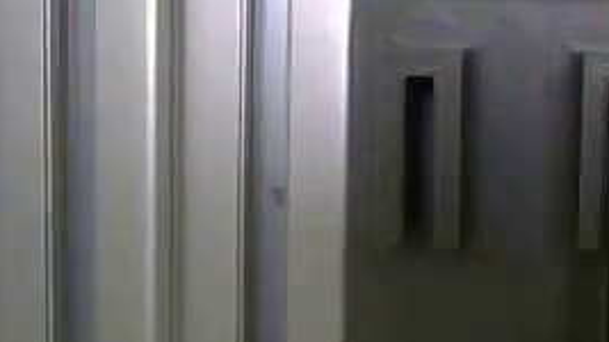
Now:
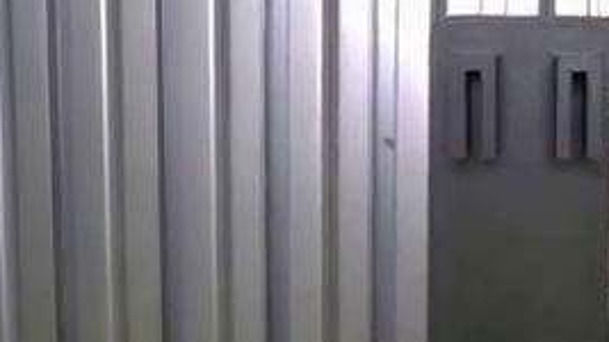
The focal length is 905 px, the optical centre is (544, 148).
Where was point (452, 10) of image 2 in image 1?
out of view
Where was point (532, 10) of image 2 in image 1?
out of view
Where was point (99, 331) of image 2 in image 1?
out of view
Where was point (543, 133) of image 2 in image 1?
[550, 190]
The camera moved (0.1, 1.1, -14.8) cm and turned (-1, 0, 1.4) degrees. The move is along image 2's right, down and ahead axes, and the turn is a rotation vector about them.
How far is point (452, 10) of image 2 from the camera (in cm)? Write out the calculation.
In image 1: out of view, so can't triangulate
Depth ≈ 33.0 cm
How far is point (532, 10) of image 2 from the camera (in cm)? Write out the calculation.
In image 1: out of view, so can't triangulate
Depth ≈ 33.0 cm
